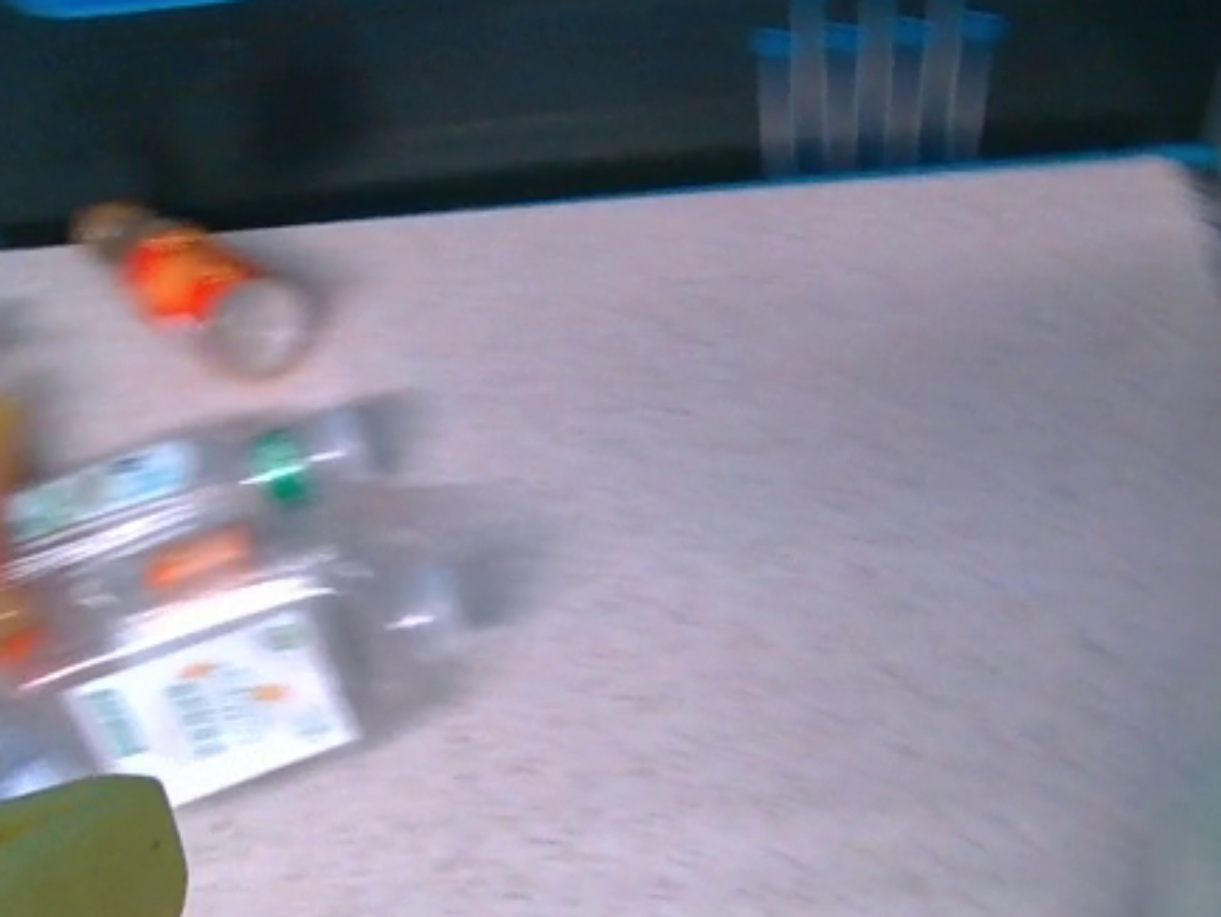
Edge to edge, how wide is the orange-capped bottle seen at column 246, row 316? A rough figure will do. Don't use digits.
fifty-five millimetres
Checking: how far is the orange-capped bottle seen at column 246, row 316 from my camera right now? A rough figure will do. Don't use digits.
five hundred fifty-nine millimetres
